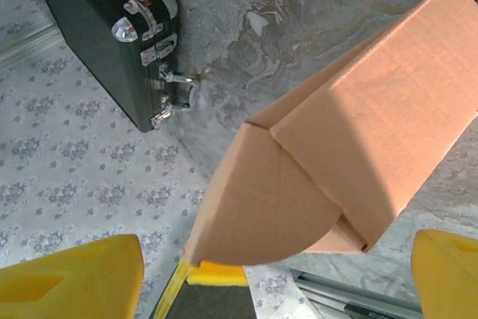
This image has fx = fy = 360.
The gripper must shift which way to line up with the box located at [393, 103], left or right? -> right
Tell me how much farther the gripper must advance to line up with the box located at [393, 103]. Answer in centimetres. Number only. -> 3.3
